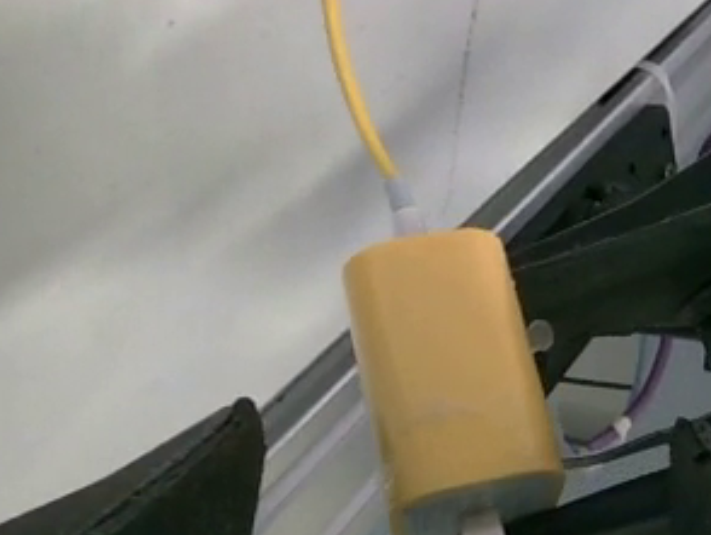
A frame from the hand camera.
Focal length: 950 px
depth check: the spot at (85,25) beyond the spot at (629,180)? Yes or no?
No
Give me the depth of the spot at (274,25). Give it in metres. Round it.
Approximately 0.29m
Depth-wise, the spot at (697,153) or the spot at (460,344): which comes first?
The spot at (460,344)
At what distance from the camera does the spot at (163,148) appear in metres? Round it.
Approximately 0.26m
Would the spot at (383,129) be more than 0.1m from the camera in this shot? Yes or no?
Yes
